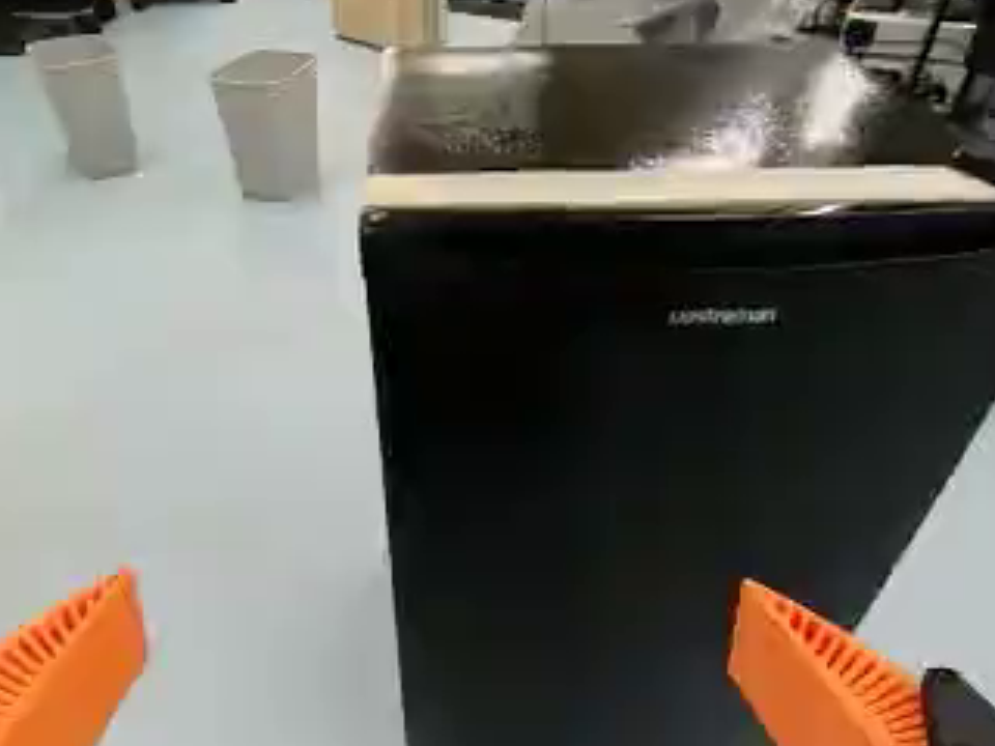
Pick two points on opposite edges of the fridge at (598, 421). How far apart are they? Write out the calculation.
Real size ~ 46.2 cm
Opposite edges: (378, 430), (994, 405)
Size in pixels = sqrt((994 - 378)**2 + (430 - 405)**2) = 617 px
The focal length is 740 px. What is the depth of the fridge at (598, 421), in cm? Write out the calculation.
Distance from the camera = focal length * real size / size in pixels = 740 * 46.2 / 617 = 55.4 cm
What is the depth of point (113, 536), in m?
1.299
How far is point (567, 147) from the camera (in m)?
0.554
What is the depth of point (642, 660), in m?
0.765
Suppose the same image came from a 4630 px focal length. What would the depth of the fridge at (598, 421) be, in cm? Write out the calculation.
Distance from the camera = focal length * real size / size in pixels = 4630 * 46.2 / 617 = 346.7 cm
